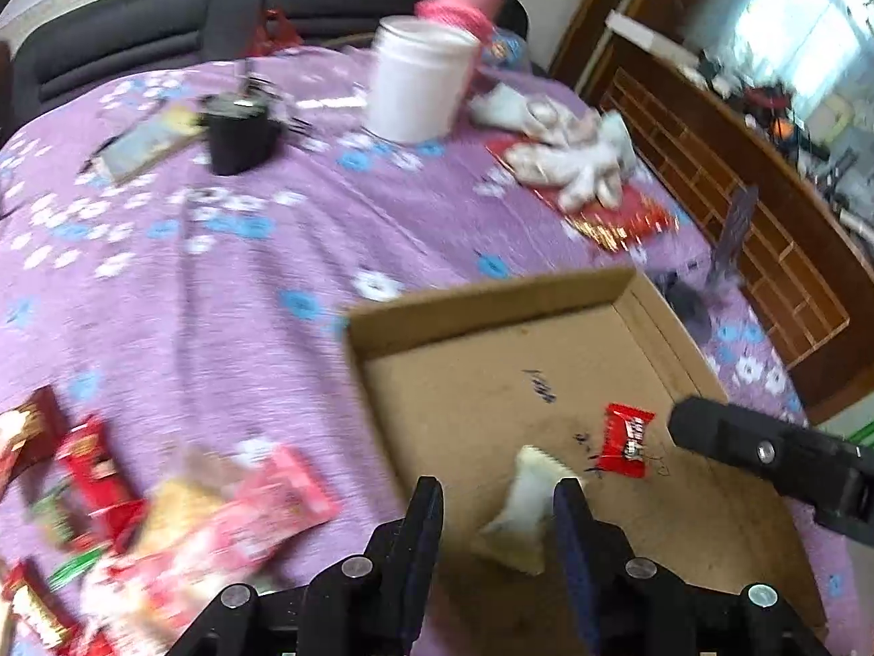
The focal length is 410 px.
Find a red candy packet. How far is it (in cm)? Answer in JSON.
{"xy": [627, 442], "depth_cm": 22.1}
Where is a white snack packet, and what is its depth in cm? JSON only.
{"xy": [523, 516], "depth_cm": 17.8}
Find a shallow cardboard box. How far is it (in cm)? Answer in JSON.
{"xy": [491, 311], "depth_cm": 23.0}
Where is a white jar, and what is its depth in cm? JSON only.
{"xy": [418, 80], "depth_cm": 26.3}
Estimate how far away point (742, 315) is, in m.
0.33
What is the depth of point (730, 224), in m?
0.24
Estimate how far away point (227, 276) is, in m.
0.20
